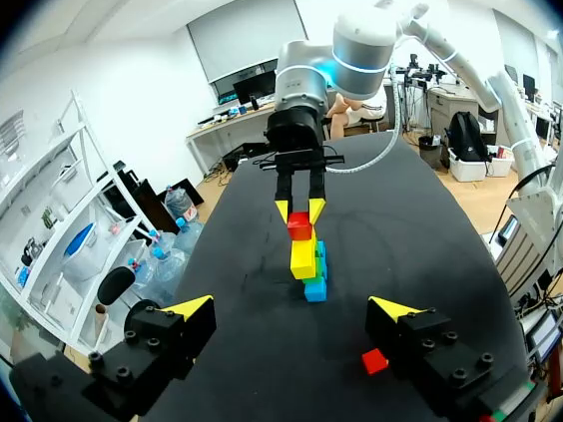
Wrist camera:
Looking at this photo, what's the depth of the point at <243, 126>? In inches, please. about 128.8 inches
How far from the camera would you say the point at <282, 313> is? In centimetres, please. about 32.3 centimetres
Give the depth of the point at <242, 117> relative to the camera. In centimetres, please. about 241.5 centimetres
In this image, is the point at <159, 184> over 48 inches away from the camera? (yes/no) yes
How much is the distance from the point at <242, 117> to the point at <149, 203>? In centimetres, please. about 150.5 centimetres
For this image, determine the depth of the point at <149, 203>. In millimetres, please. about 1663 millimetres
